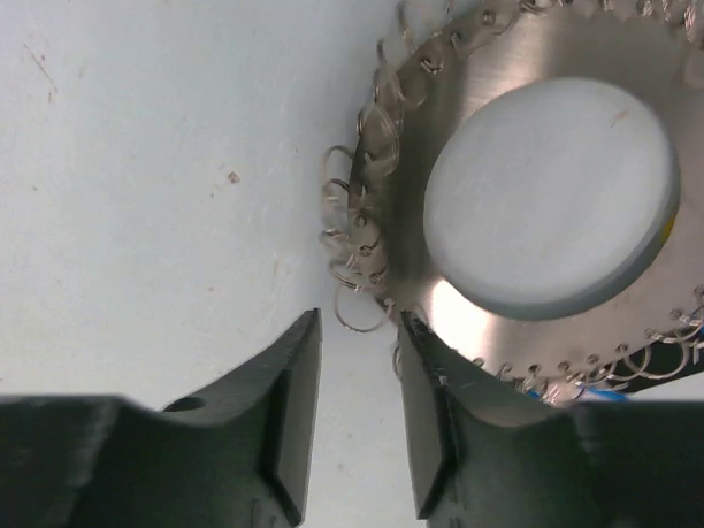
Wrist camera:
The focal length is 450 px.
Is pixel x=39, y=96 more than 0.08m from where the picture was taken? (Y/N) Y
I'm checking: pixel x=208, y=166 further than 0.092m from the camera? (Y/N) Y
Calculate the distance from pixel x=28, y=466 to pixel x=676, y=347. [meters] approximately 0.206m
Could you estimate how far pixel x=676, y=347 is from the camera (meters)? approximately 0.171m
